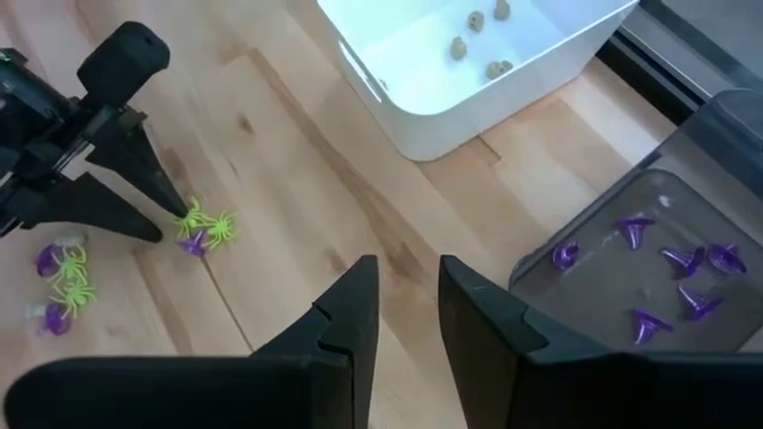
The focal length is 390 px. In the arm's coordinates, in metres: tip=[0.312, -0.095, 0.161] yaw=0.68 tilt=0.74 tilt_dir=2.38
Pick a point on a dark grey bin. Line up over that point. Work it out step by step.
Dark grey bin: at (650, 257)
Going straight down, the gripper lands at: (423, 328)
Gap right in the picture ≈ 0.158 m
Gap up in the picture ≈ 0.044 m
Picture right, in the arm's axes = (cos(yaw), sin(yaw)) = (cos(0.68), sin(0.68)) = (0.778, 0.629)
Picture up, in the arm's axes = (-sin(yaw), cos(yaw)) = (-0.629, 0.778)
Move = gap right × picture right + gap up × picture up = 0.158 × (0.778, 0.629) + 0.044 × (-0.629, 0.778) = (0.095, 0.134) m
Target = tip + move = (0.312, -0.095) + (0.095, 0.134) = (0.407, 0.039) m
Length of the move = √(0.095² + 0.134²) = 0.164 m
Lined up before the move (within 0.02 m)? 0.164 ≥ 0.02, so no
